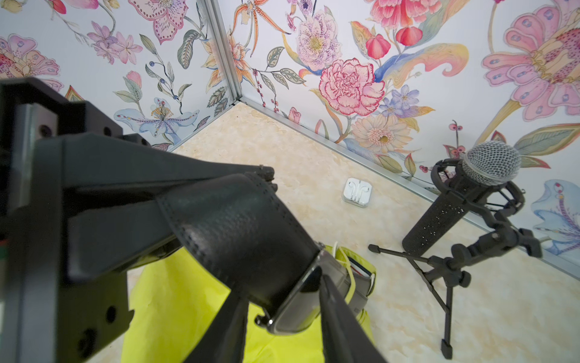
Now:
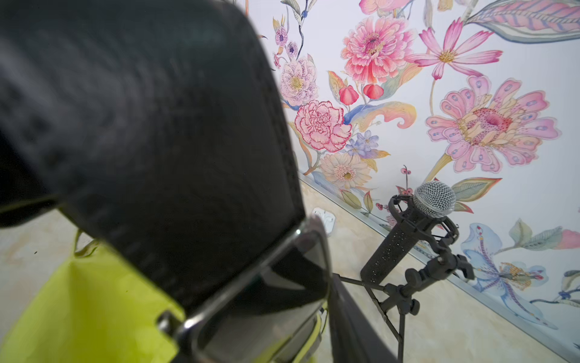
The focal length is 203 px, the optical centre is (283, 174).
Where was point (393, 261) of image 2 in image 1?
[439, 231]
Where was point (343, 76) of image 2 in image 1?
[370, 24]
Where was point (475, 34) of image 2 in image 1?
out of view
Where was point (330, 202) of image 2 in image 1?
[366, 170]
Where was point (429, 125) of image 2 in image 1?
[487, 67]
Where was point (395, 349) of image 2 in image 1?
[441, 319]
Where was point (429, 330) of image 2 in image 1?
[483, 298]
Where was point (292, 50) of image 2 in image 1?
[306, 5]
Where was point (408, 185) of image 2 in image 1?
[459, 143]
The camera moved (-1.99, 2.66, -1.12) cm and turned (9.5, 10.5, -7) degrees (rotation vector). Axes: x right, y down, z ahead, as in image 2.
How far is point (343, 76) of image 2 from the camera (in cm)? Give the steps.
Same point in image 1: (370, 24)
Lens distortion: small, but non-square pixels can throw off triangulation
Depth ≈ 42.6 cm
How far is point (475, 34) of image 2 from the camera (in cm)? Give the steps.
Same point in image 1: out of view, so can't triangulate
Depth ≈ 29.1 cm
